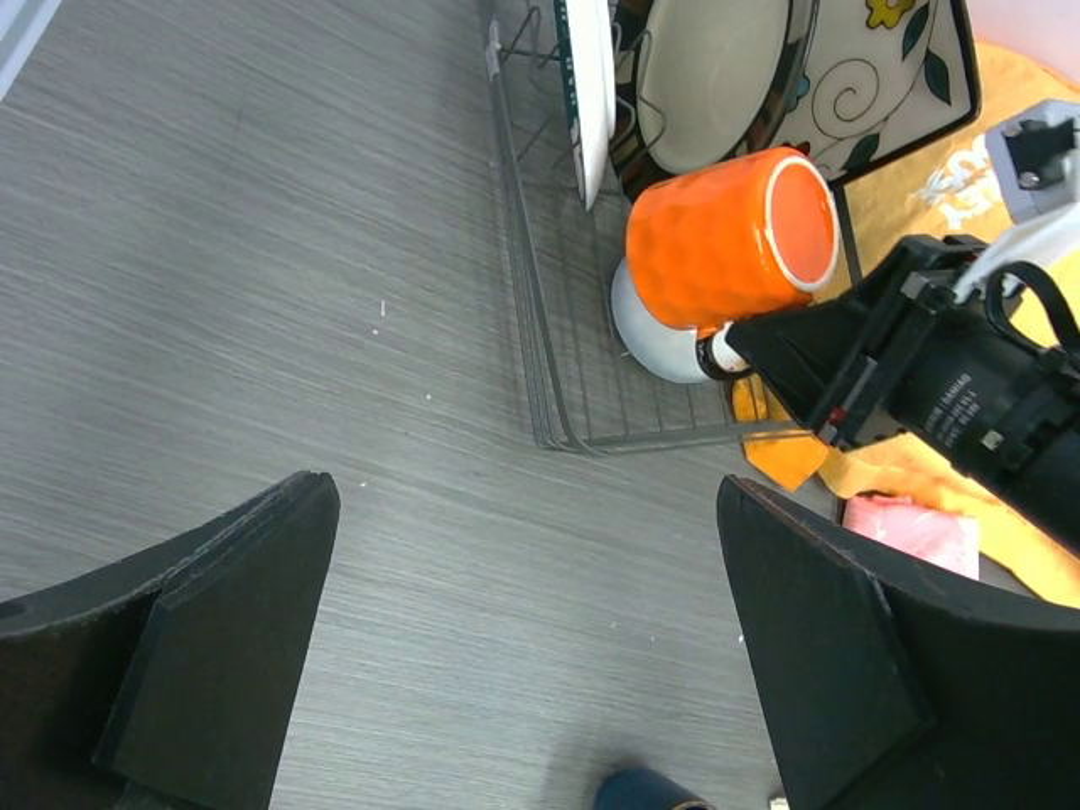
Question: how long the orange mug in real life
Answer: ~11.2 centimeters

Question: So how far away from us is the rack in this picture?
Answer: ~50.0 centimeters

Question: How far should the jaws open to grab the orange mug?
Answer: ~8.0 centimeters

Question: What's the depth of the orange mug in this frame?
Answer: ~32.8 centimeters

